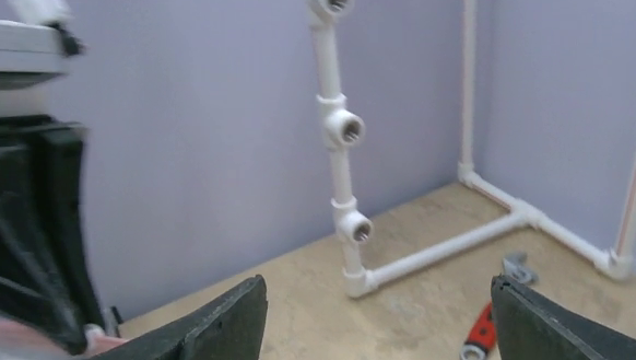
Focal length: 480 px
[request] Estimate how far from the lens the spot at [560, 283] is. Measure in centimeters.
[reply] 69.6 cm
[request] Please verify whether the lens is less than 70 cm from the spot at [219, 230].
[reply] no
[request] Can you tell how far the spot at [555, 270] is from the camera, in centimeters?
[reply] 72.3 cm
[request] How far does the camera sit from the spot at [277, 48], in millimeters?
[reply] 748 mm
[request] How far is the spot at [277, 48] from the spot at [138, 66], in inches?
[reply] 7.8 in
